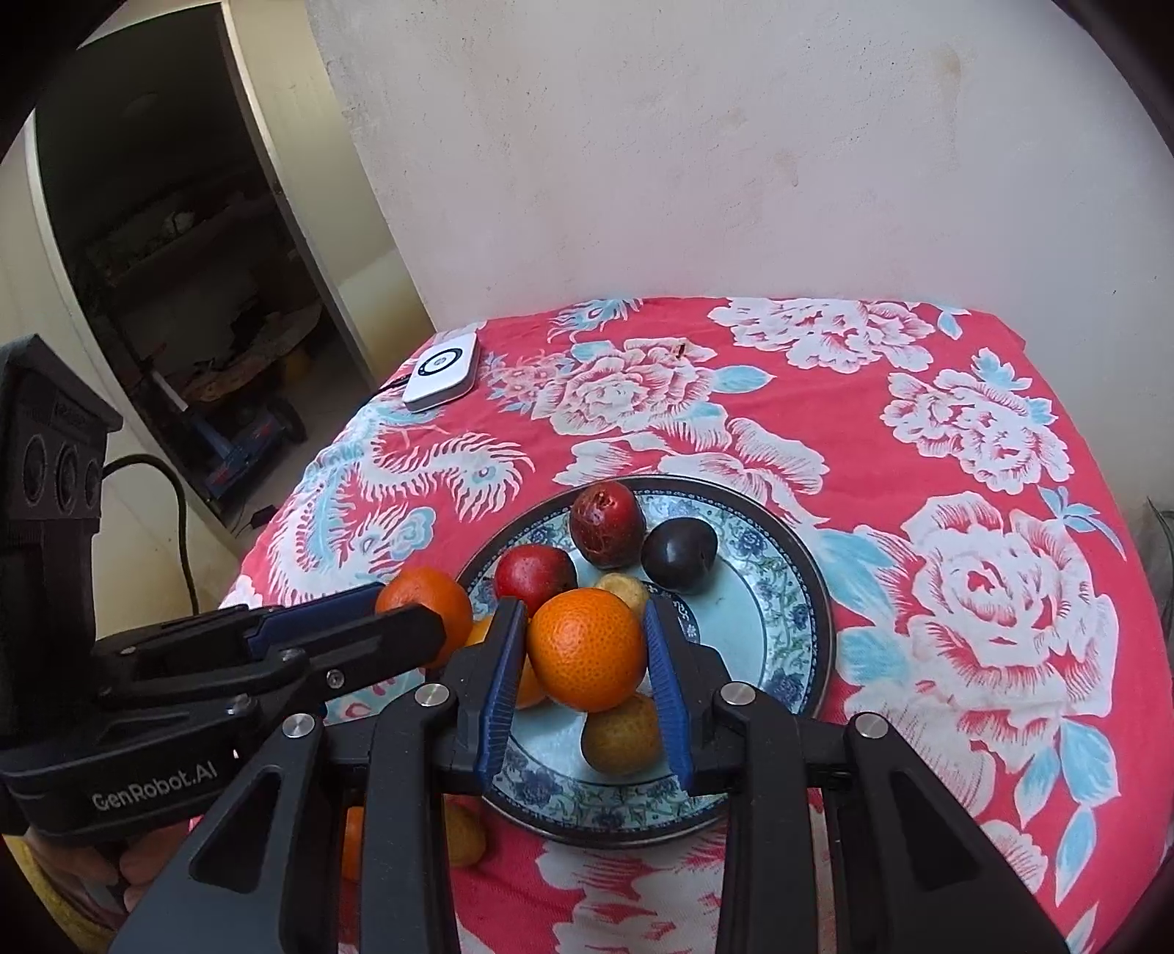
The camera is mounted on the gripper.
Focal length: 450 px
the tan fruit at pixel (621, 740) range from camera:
4.4 inches
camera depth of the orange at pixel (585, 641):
4.1 inches
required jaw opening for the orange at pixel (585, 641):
1.1 inches
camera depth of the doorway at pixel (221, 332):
89.4 inches
